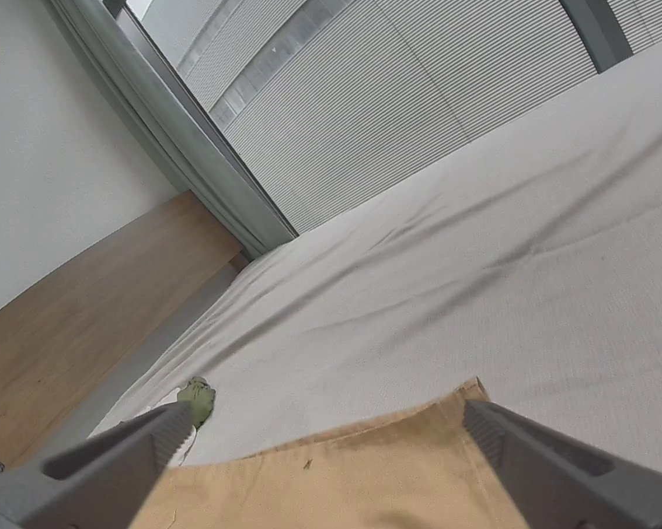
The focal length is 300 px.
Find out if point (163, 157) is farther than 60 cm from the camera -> Yes
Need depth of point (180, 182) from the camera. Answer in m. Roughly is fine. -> Roughly 1.33 m
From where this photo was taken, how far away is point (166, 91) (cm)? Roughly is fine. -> Roughly 108 cm
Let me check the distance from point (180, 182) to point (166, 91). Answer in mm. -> Roughly 429 mm
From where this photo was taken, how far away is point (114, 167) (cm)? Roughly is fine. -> Roughly 115 cm
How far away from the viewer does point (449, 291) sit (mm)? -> Roughly 307 mm
